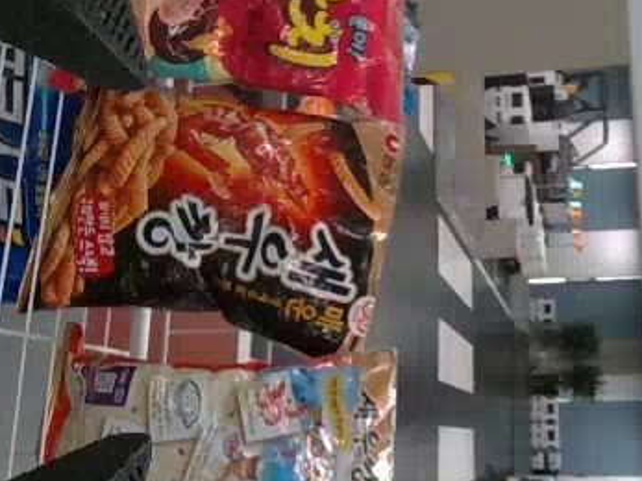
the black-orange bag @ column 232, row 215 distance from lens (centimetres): 44
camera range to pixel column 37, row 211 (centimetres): 50
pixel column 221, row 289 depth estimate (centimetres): 44
